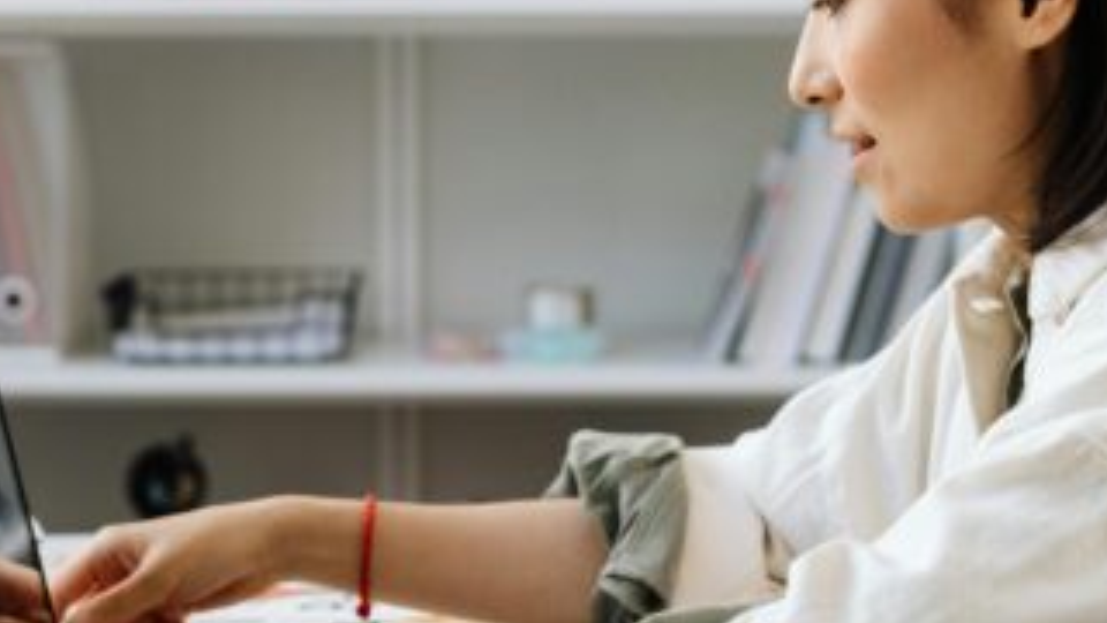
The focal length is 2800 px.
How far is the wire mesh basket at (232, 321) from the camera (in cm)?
293.2
